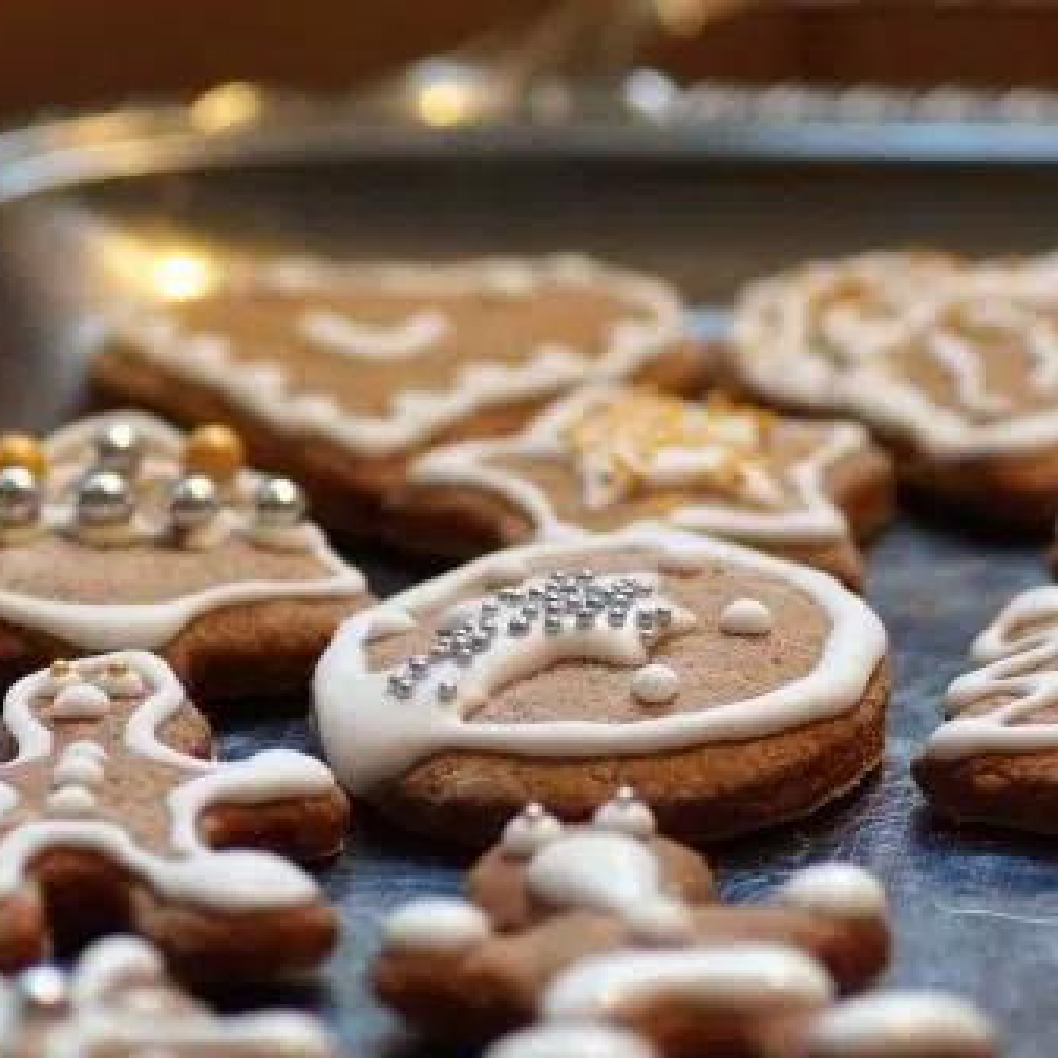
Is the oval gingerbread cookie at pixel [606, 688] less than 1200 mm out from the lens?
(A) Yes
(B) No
(A) Yes
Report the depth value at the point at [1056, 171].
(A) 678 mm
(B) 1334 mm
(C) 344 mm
(A) 678 mm
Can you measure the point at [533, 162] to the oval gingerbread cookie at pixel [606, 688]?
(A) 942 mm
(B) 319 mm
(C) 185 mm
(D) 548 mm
(C) 185 mm
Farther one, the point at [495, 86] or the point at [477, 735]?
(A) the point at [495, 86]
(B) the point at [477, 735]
(A) the point at [495, 86]
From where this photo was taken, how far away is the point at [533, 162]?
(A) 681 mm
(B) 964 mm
(A) 681 mm
